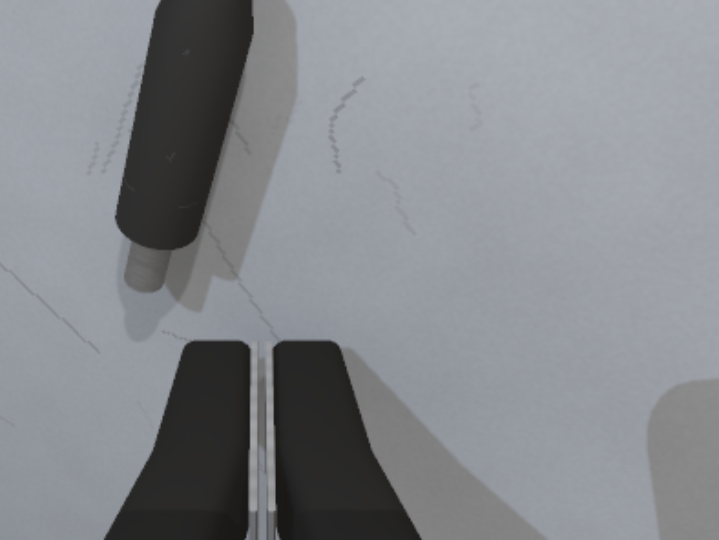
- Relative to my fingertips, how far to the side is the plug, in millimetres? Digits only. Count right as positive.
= -9
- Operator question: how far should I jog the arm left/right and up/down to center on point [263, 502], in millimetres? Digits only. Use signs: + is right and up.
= 1, -33
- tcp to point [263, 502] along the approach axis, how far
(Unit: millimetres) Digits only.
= 8
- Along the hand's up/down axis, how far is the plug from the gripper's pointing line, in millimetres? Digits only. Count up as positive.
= 42
